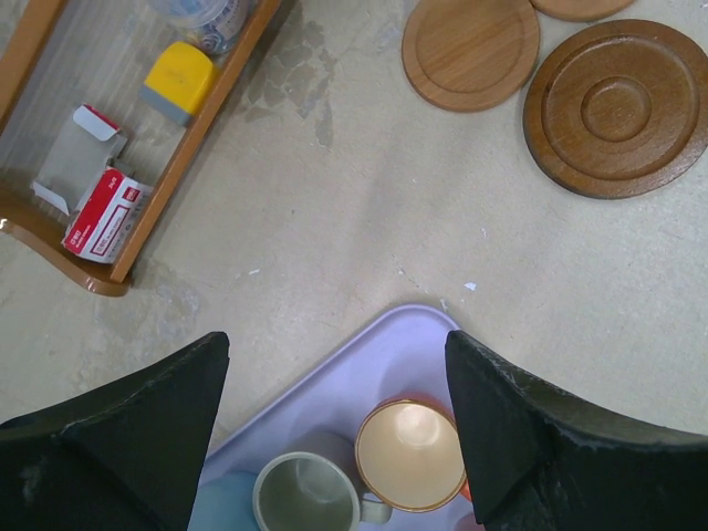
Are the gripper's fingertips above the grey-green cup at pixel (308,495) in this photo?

yes

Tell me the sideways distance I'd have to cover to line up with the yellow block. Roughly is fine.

118 mm left

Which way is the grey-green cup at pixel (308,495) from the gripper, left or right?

left

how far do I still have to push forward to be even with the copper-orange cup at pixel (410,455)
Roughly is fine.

approximately 14 mm

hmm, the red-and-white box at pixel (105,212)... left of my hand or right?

left

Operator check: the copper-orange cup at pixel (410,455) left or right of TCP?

right

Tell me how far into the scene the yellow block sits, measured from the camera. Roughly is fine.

approximately 306 mm

